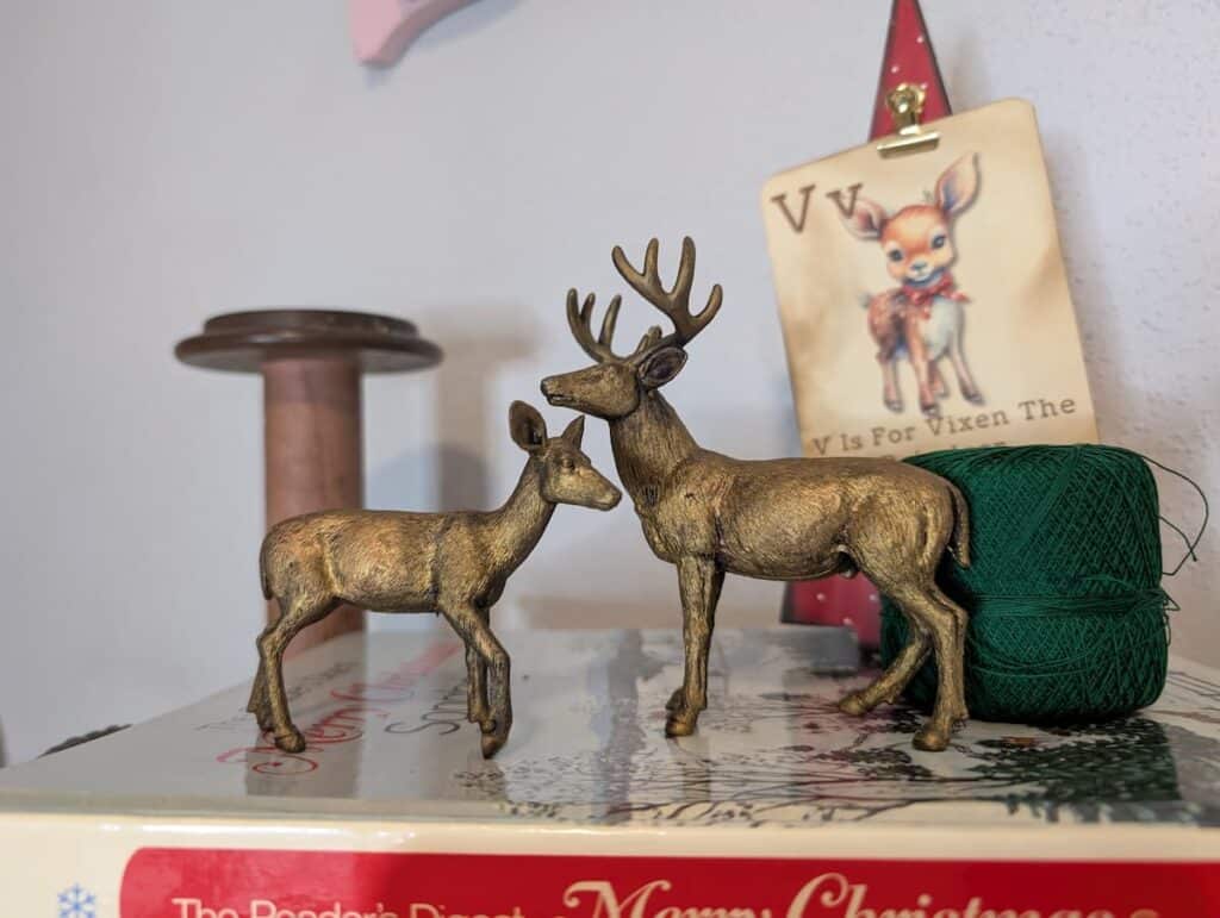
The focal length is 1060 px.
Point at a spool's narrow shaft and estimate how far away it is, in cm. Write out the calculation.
Pixel: (313, 457)
Edge pixels: (309, 357), (318, 643)
Size in pixels = sqrt((318 - 309)**2 + (643 - 357)**2) = 286 px
True size ~ 7.8 cm
Distance = focal length * true size / size in pixels = 1060 * 7.8 / 286 = 28.9 cm
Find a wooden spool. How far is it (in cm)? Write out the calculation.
Pixel: (311, 406)
Edge pixels: (304, 311), (328, 638)
Size in pixels = sqrt((328 - 304)**2 + (638 - 311)**2) = 328 px
True size ~ 9.0 cm
Distance = focal length * true size / size in pixels = 1060 * 9.0 / 328 = 29.1 cm
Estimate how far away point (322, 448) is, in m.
0.29
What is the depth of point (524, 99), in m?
0.35
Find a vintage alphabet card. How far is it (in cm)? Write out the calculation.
Pixel: (928, 294)
Edge pixels: (904, 155), (956, 445)
Size in pixels = sqrt((956 - 904)**2 + (445 - 155)**2) = 295 px
True size ~ 6.9 cm
Distance = focal length * true size / size in pixels = 1060 * 6.9 / 295 = 24.8 cm
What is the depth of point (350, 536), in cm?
20.3
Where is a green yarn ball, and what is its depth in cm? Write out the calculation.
Pixel: (1052, 584)
Edge pixels: (1052, 448), (1052, 720)
Size in pixels = 720 - 448 = 272 px
True size ~ 5.1 cm
Distance = focal length * true size / size in pixels = 1060 * 5.1 / 272 = 19.9 cm
